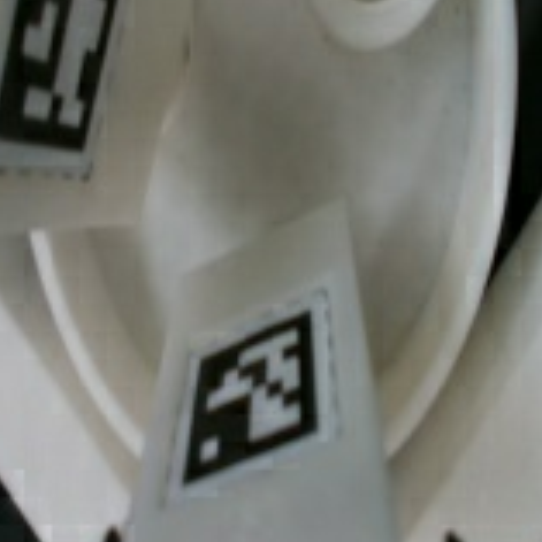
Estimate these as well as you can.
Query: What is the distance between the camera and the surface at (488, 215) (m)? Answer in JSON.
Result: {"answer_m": 0.106}
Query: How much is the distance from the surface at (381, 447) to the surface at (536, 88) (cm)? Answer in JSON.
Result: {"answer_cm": 8.6}
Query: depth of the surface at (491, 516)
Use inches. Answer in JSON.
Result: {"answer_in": 4.4}
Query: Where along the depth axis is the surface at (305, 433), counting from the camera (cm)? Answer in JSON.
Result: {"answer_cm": 7.3}
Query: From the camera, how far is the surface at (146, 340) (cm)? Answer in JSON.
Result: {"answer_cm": 13.5}
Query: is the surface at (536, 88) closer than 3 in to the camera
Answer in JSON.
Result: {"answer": false}
